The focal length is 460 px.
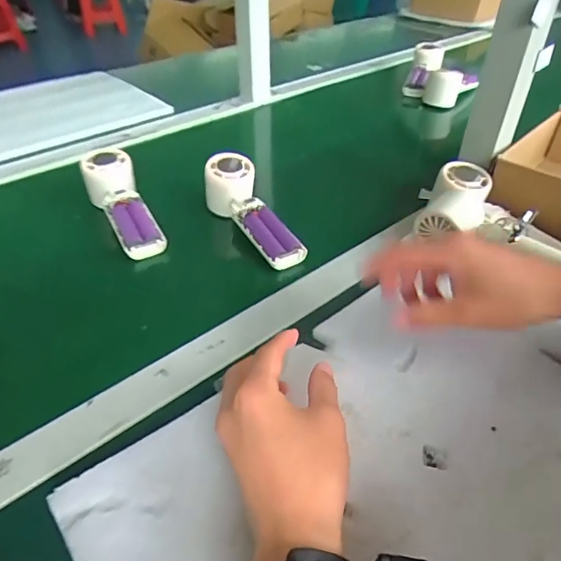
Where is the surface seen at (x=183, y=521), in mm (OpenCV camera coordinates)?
(-59, 146, 280)

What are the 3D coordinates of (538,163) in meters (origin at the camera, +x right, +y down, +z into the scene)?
(0.365, -0.166, 0.654)

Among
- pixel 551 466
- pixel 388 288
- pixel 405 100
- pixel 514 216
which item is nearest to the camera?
pixel 551 466

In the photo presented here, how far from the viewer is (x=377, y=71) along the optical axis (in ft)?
3.346

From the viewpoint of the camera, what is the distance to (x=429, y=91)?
839mm

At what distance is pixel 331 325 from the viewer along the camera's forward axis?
15.62 inches

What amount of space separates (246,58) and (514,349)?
0.636 m

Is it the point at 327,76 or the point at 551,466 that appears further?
the point at 327,76

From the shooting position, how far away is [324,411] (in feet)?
0.878

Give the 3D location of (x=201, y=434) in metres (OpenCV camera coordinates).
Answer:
(-0.055, 0.108, 0.322)

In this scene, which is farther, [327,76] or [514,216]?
[327,76]

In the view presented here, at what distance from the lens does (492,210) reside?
502 mm

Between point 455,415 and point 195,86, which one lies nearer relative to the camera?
point 455,415

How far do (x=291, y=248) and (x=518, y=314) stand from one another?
22.9cm

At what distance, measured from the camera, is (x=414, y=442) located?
32.4 cm

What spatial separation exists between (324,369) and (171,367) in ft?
0.446

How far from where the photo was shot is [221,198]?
0.524 m

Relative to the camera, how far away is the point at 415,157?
0.966 m

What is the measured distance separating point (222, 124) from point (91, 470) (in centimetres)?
61.7

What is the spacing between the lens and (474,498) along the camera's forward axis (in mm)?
293

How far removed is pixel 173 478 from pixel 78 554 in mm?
65

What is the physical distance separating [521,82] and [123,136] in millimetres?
540

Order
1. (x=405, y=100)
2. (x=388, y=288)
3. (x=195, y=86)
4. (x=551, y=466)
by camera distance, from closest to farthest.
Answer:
(x=551, y=466)
(x=388, y=288)
(x=405, y=100)
(x=195, y=86)
